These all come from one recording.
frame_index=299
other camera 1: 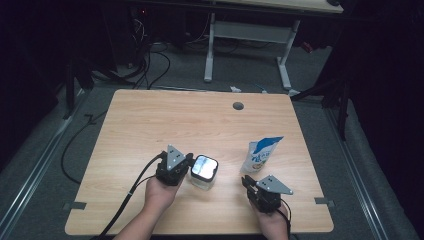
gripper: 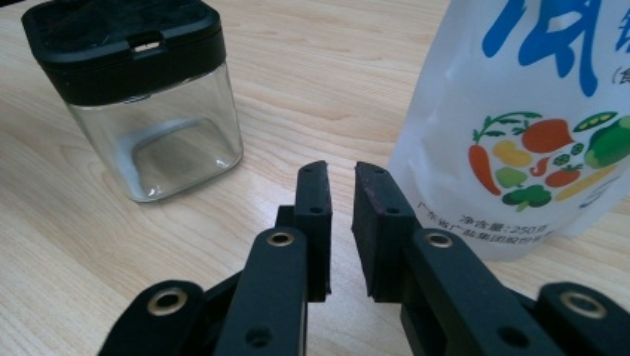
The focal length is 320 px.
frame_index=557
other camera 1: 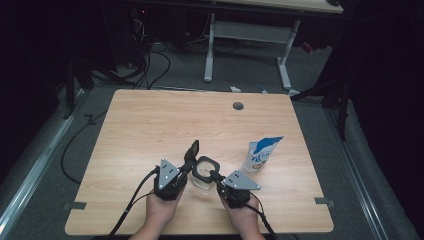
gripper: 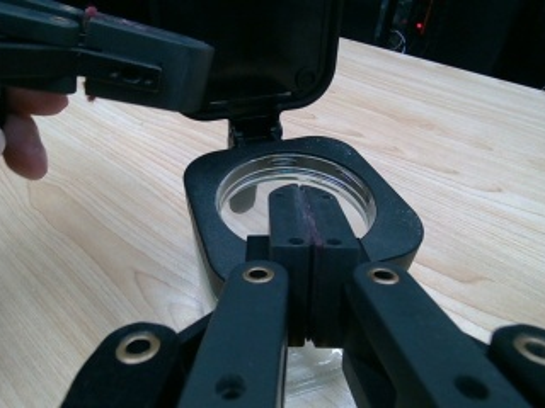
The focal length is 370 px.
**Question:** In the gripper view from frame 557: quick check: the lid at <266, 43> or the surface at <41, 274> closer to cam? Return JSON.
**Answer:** {"estimate": "lid at <266, 43>"}

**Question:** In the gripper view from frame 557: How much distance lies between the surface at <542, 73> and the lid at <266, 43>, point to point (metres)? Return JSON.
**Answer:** {"estimate_m": 1.700}

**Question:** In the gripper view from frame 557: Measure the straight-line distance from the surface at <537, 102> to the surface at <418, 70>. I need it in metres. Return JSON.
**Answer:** {"estimate_m": 0.133}

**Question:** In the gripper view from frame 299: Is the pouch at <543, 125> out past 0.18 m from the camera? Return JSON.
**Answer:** {"estimate": false}

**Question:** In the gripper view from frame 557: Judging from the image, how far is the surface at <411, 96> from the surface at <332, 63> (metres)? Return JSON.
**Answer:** {"estimate_m": 0.273}

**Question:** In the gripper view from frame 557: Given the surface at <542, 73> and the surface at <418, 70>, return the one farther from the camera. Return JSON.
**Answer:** {"estimate": "surface at <542, 73>"}

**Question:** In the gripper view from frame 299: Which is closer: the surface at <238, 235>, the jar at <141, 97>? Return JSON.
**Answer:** {"estimate": "jar at <141, 97>"}

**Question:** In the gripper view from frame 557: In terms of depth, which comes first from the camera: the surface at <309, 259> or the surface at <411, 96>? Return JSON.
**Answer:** {"estimate": "surface at <309, 259>"}

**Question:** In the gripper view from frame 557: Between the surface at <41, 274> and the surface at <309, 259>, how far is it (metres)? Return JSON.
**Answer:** {"estimate_m": 0.183}

